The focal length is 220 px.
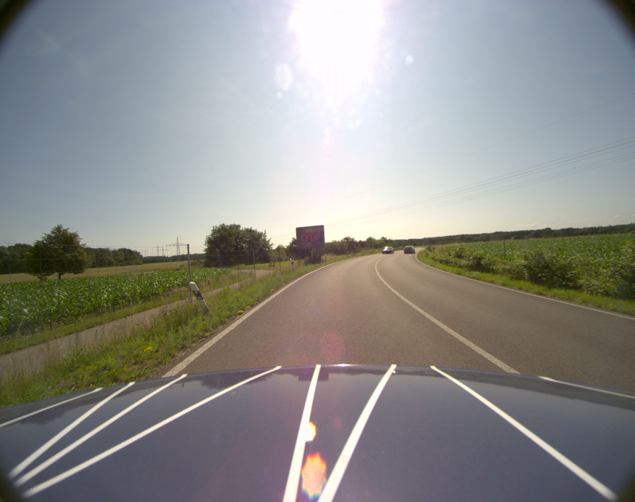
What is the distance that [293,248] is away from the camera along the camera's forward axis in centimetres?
7131

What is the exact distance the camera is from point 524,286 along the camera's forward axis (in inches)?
353

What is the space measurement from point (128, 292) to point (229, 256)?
112 feet

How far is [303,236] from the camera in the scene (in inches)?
1047

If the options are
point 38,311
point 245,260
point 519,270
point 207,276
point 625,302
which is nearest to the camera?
point 625,302

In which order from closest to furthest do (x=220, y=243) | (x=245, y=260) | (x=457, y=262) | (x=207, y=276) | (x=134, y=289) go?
1. (x=134, y=289)
2. (x=457, y=262)
3. (x=207, y=276)
4. (x=220, y=243)
5. (x=245, y=260)

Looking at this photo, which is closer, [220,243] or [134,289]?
[134,289]

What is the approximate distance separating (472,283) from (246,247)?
43989 mm

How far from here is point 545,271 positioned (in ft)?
28.5

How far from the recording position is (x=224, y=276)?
768 inches

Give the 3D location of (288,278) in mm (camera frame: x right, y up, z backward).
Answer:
(-1708, -1403, -12800)

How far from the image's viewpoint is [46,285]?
17371 millimetres

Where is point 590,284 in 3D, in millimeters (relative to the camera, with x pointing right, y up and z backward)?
(8725, -1005, -7165)

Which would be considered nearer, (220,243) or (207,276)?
(207,276)

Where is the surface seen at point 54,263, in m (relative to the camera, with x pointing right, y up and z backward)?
(-31.03, -1.12, -26.14)

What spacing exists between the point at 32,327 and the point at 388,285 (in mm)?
12879

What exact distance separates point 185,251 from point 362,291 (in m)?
6.21

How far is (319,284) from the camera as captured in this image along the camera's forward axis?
10755 mm

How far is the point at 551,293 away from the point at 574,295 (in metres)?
0.61

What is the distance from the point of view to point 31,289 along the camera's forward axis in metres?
15.9

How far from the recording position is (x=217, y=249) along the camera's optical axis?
4200 cm

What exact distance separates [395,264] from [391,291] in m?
12.9
